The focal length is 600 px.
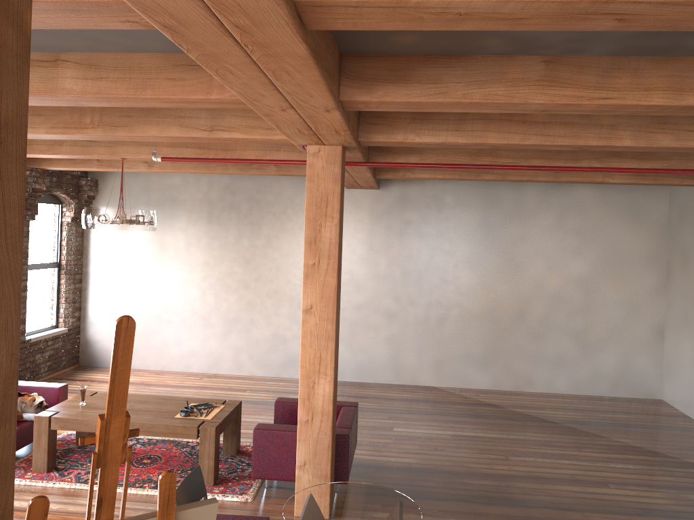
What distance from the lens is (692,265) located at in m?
8.34

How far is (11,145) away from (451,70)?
2912mm

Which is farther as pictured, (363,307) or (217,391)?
(363,307)

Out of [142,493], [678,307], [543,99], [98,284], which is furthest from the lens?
[98,284]

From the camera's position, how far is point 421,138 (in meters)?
4.87

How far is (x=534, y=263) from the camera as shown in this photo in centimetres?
934

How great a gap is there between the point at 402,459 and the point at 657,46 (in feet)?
15.6

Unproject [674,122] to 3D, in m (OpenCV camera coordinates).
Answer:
(2.55, -0.85, 4.69)

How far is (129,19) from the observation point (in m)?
2.23

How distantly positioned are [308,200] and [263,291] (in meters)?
5.04

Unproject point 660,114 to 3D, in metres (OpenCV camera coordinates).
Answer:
(1.85, -0.69, 3.54)

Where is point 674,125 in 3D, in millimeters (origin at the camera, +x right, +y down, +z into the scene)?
(2553, -834, 4687)

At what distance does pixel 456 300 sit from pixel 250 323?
3.33m

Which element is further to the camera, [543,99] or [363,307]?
[363,307]

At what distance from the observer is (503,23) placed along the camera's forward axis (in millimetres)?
2135

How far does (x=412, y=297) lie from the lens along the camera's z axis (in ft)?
31.2

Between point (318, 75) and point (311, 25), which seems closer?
point (311, 25)

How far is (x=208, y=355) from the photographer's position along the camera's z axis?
981cm

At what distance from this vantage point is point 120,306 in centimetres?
996

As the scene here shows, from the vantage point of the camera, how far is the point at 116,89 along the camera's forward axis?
3.58 meters

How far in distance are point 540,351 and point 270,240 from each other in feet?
15.1

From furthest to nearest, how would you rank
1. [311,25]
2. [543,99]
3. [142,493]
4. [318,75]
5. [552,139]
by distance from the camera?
[142,493], [552,139], [543,99], [318,75], [311,25]

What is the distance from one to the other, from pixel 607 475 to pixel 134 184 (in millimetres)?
7973
